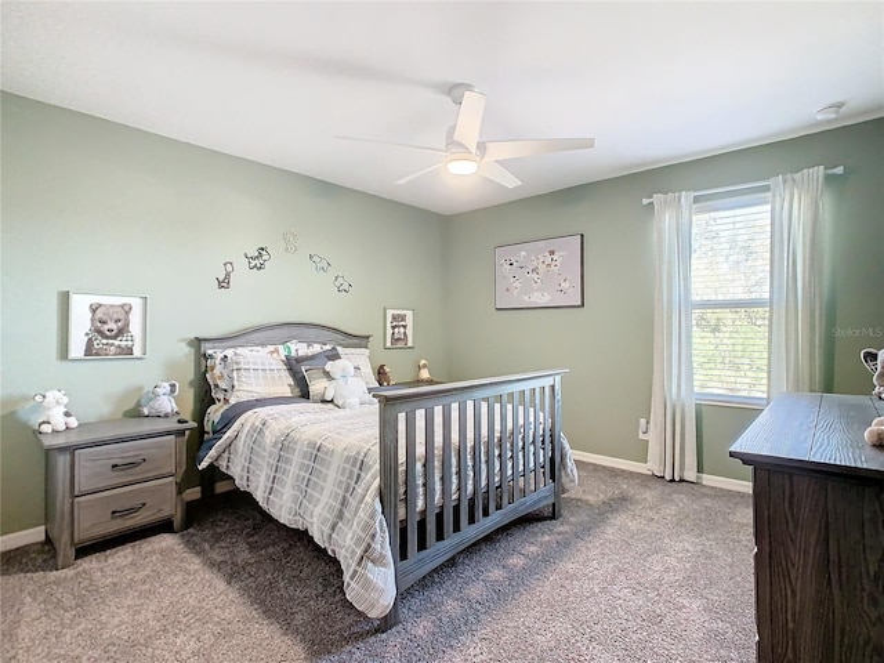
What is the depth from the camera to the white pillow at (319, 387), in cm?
309.4
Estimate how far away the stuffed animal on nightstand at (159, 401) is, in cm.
277.1
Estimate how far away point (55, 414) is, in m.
2.389
